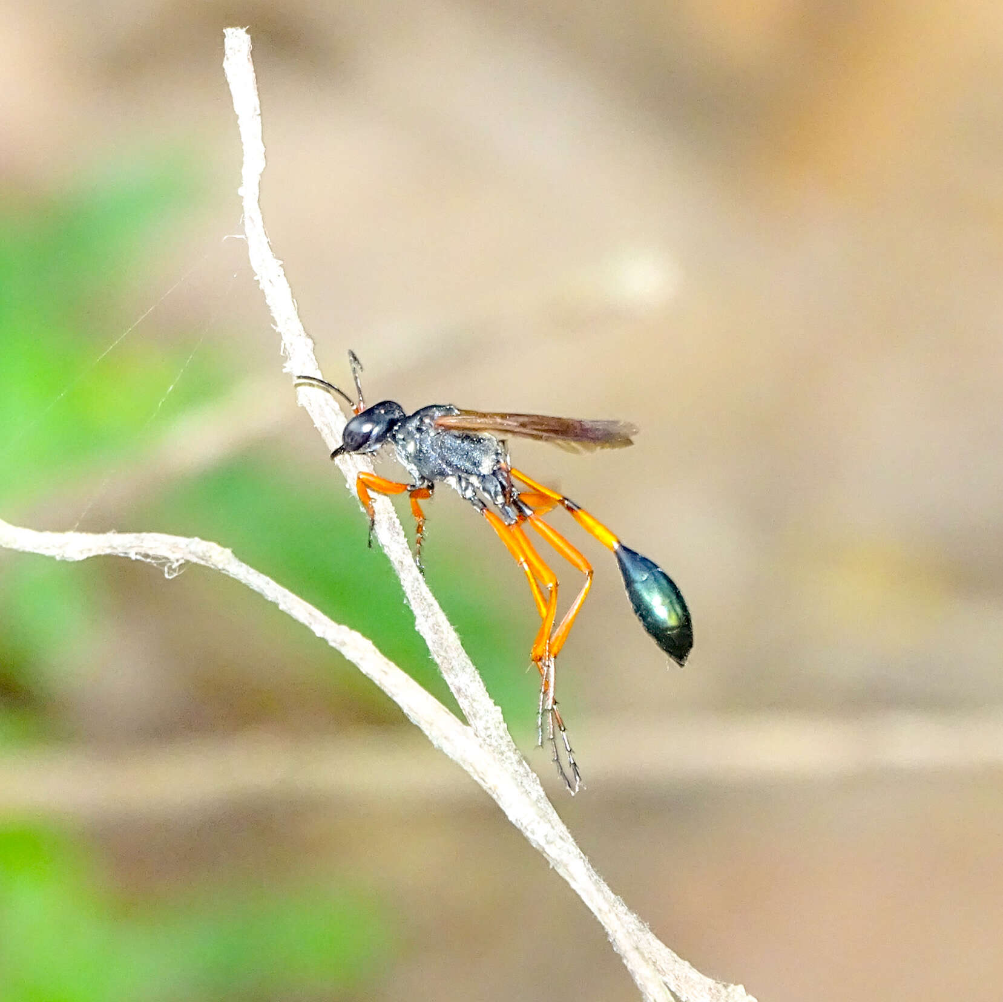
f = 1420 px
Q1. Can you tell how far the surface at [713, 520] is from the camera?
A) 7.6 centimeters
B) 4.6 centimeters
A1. A)

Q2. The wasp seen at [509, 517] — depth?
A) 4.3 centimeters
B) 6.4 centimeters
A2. B)

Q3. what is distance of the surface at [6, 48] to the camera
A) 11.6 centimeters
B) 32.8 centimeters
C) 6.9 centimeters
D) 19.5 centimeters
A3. C)

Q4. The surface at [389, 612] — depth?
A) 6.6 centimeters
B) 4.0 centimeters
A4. A)

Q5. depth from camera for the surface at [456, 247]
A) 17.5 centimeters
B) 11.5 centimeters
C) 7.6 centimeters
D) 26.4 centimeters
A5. C)

